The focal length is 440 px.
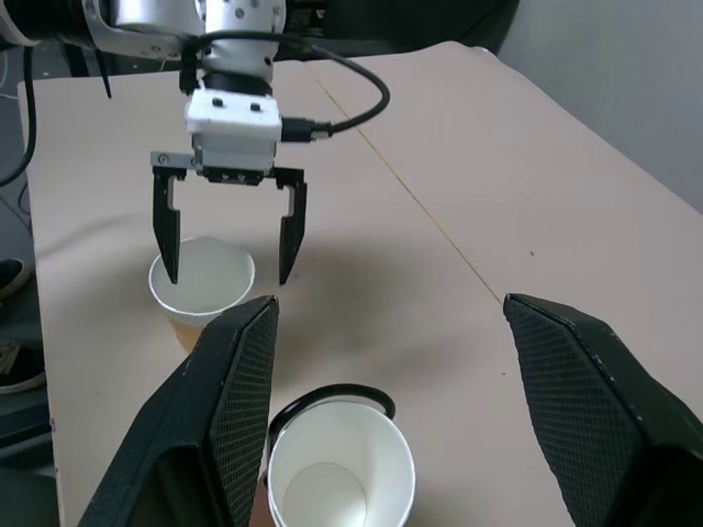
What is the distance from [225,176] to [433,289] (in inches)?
9.67

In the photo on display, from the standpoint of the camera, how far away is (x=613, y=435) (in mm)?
64

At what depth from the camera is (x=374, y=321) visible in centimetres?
40.5

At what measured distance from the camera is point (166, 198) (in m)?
0.285

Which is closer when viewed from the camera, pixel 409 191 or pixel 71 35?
pixel 71 35

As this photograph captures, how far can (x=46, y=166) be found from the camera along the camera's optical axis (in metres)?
0.475

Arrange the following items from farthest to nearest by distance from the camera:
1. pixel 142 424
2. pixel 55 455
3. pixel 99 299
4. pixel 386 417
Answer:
1. pixel 99 299
2. pixel 55 455
3. pixel 386 417
4. pixel 142 424

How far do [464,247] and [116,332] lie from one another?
0.355 m

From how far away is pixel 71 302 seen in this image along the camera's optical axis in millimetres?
375

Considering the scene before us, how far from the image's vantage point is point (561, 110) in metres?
0.762

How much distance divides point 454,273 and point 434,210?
9.7 cm

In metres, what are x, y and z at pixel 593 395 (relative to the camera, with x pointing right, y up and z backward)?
(0.039, -0.021, -0.068)

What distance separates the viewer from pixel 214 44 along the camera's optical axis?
0.261 metres

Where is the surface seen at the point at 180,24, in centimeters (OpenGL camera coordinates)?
(-10.0, 14.6, -26.3)

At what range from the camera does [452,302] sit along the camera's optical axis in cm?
43.5

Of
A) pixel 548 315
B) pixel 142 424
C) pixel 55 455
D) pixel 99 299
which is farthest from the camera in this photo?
pixel 99 299

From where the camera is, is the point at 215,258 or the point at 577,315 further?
the point at 215,258

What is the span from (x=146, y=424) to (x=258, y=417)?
0.025m

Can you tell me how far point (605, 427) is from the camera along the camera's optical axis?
65 millimetres

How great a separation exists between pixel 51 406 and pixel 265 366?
315 millimetres

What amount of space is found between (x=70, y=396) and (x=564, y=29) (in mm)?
1096

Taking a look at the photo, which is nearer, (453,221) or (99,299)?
(99,299)

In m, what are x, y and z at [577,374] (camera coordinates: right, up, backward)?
(0.039, -0.018, -0.072)
